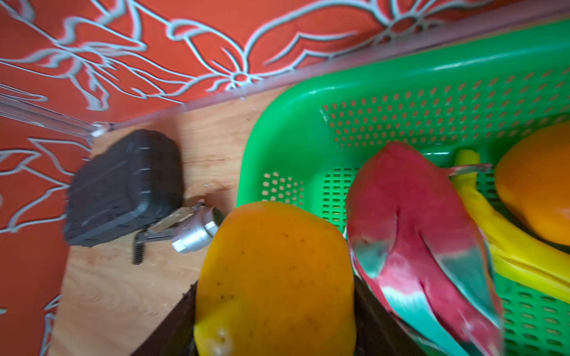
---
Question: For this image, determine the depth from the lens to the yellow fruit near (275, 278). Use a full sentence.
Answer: The estimated depth of the yellow fruit near (275, 278) from the camera is 7.0cm.

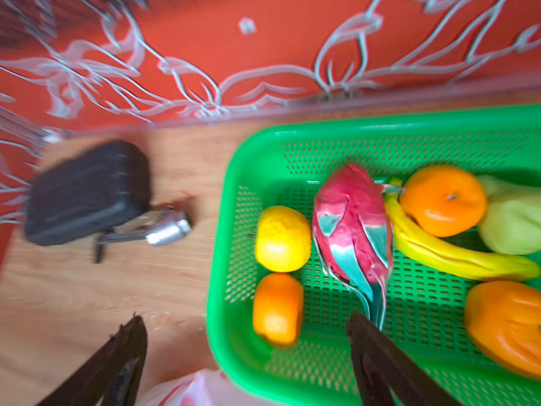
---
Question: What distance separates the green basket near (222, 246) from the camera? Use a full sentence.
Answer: From the viewpoint of this photo, the green basket near (222, 246) is 26.2cm away.

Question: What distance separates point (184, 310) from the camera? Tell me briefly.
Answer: The distance from the camera to point (184, 310) is 35.6cm.

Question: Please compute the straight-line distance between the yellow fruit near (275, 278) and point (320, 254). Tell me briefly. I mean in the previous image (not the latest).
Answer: Straight-line distance, the yellow fruit near (275, 278) to point (320, 254): 2.0cm.

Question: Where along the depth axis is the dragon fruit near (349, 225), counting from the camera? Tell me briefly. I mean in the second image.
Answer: The dragon fruit near (349, 225) is at a depth of 24.4cm.

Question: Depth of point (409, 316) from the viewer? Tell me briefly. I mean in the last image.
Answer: The depth of point (409, 316) is 28.4cm.

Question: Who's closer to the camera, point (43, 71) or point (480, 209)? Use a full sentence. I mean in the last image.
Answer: Weighing point (43, 71) against point (480, 209) for camera distance, the nearer is point (480, 209).

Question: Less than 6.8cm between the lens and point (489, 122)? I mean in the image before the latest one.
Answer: no

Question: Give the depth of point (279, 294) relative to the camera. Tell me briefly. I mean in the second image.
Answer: The distance between the lens and point (279, 294) is 26.3cm.

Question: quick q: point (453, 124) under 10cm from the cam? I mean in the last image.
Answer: no

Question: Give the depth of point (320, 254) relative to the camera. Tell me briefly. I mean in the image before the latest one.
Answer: The distance from the camera to point (320, 254) is 7.7cm.

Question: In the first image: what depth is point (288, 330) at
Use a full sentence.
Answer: Relative to the camera, point (288, 330) sits at a depth of 6.4cm.

